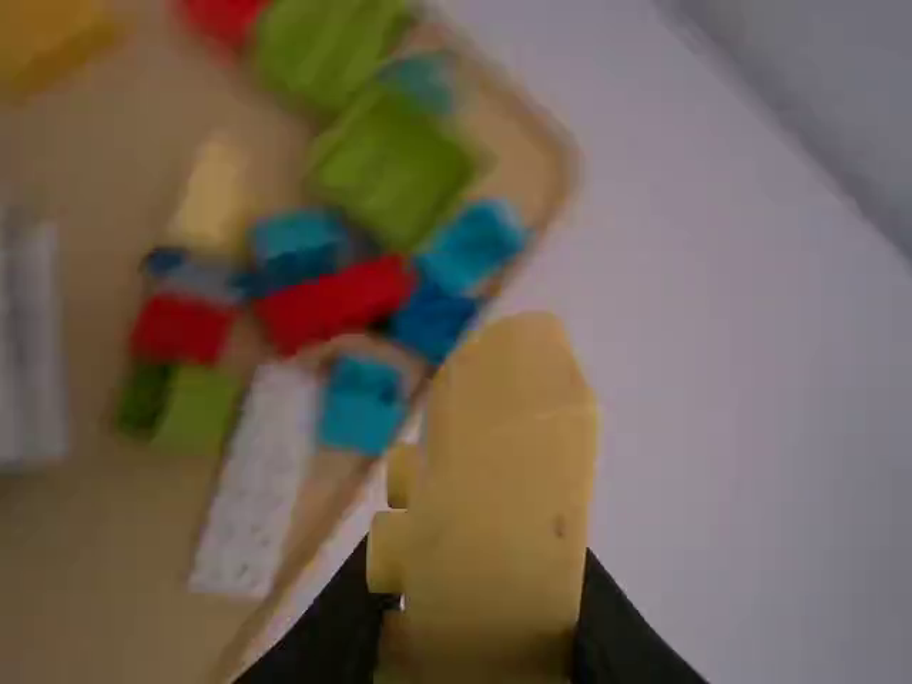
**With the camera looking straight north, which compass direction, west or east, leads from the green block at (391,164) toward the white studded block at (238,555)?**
West

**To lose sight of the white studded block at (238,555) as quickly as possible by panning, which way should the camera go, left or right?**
Right

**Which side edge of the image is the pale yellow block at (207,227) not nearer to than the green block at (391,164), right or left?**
Right

